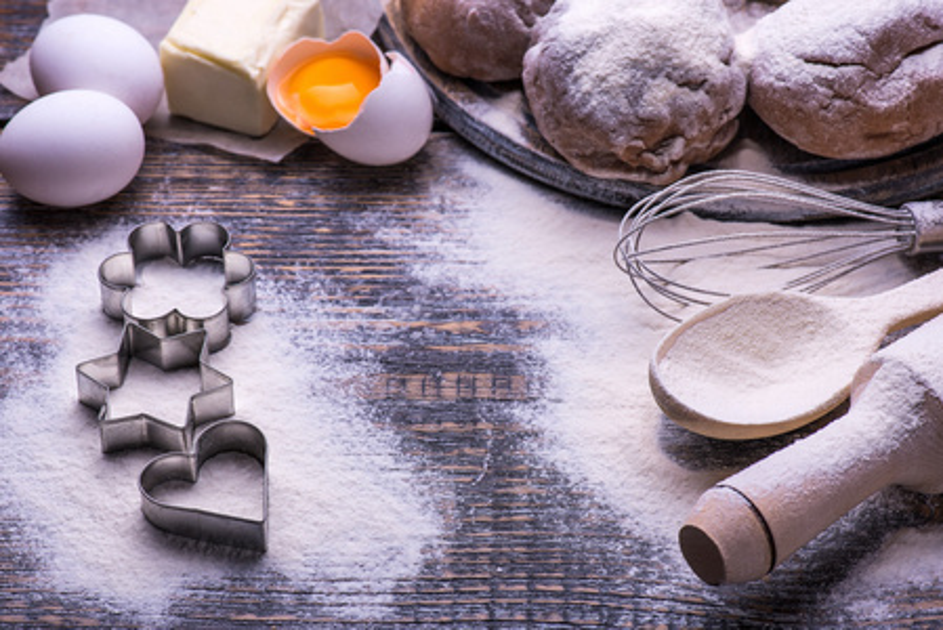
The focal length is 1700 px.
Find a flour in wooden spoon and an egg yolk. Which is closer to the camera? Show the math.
Flour in wooden spoon: pixel (765, 360), depth ≈ 45.0 cm
Egg yolk: pixel (330, 89), depth ≈ 52.8 cm
Compare the depths: 45.0 < 52.8
Closer: flour in wooden spoon
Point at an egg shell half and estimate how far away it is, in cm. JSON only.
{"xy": [379, 112], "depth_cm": 50.3}
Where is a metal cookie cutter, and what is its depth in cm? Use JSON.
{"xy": [183, 255], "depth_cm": 49.3}
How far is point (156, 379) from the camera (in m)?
0.46
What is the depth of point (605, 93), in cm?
48.9
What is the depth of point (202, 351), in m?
0.46
